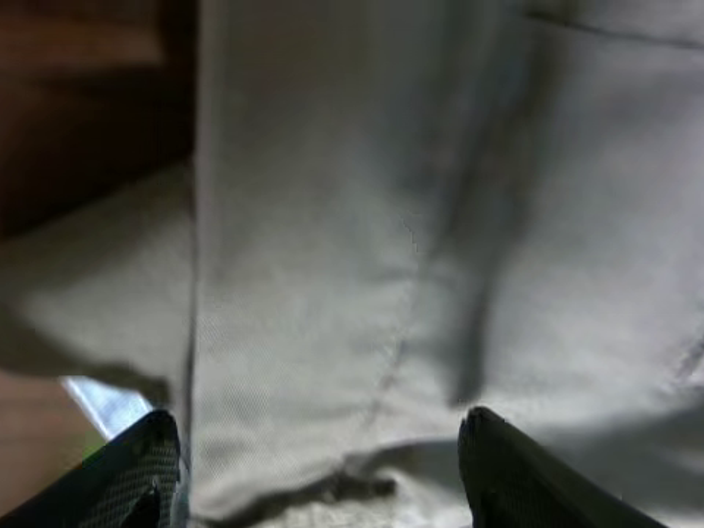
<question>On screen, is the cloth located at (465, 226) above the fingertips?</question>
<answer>Yes.</answer>
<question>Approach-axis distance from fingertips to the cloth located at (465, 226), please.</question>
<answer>0.008m forward.</answer>
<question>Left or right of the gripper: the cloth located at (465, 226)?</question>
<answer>From what I can see, right.</answer>
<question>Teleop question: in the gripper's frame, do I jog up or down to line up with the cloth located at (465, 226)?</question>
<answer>It's up.</answer>
